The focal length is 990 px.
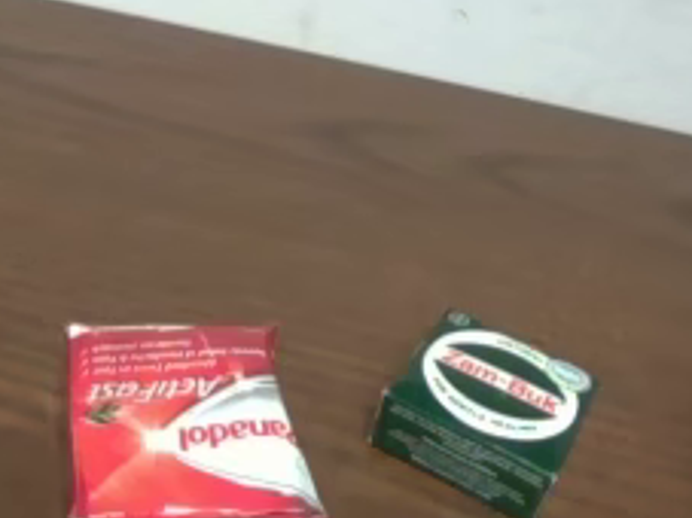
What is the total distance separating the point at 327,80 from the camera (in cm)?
58.1

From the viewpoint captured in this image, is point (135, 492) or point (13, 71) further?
point (13, 71)

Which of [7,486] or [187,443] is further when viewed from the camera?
[7,486]

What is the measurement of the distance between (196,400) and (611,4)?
391 millimetres

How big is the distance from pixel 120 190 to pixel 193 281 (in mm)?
73

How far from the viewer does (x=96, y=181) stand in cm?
45.1

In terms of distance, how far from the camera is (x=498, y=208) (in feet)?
1.627

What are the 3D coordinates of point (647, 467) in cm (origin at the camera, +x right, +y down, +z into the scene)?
(11.0, 7.7, 35.9)

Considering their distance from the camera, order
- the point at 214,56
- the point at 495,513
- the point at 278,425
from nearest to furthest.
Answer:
1. the point at 278,425
2. the point at 495,513
3. the point at 214,56

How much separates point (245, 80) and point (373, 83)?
77mm

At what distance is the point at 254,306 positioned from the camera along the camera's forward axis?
0.395 metres

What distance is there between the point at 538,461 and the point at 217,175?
224 mm

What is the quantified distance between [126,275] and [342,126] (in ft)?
0.598

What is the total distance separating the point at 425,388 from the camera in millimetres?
328

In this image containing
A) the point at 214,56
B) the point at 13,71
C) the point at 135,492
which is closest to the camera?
the point at 135,492

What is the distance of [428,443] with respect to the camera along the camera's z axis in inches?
12.89

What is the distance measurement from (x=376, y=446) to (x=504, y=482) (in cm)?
4.7

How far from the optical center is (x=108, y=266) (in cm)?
39.9

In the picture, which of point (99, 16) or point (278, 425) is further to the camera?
point (99, 16)

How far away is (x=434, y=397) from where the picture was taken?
0.325m

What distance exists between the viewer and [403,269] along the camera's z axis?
1.435ft

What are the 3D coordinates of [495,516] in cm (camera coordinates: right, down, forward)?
(5.0, 8.6, 32.6)

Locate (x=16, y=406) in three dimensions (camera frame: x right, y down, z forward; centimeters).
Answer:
(-11.0, 4.9, 32.7)
